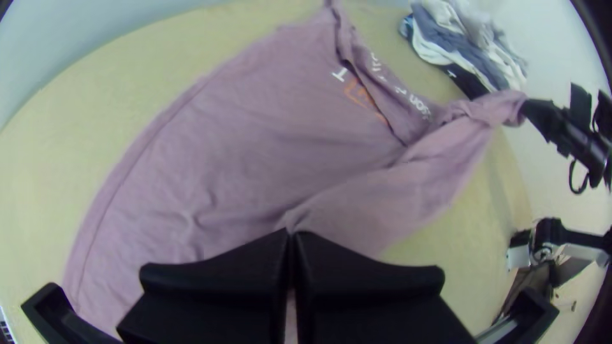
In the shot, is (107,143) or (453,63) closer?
(107,143)

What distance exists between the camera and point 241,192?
194 millimetres

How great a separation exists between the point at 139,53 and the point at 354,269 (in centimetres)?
33.3

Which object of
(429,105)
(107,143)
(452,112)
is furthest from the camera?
(429,105)

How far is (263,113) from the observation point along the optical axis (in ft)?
0.730

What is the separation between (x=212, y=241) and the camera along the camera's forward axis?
0.175 meters

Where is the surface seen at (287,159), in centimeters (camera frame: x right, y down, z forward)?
(-0.3, -1.6, 21.3)

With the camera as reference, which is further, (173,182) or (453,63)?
(453,63)

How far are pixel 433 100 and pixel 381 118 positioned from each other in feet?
0.513

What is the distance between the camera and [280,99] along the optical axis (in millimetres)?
233

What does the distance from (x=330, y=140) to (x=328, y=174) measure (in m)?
0.039

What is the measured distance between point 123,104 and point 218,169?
147 millimetres

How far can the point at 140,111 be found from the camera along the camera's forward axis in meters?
0.191

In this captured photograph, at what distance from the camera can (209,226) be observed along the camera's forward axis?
178mm

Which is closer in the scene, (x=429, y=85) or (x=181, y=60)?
(x=181, y=60)

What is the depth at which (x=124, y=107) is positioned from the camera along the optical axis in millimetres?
188

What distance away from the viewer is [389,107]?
259 mm

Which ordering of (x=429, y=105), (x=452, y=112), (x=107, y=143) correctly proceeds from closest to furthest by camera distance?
(x=107, y=143), (x=452, y=112), (x=429, y=105)

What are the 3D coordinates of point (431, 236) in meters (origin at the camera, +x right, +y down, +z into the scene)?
(0.178, 0.076, 0.229)

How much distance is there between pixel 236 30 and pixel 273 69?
0.095 m

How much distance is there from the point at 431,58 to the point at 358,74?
237mm

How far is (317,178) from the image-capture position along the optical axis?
0.704ft

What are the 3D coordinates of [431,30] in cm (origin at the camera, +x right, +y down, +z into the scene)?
(27.6, -28.6, 29.3)
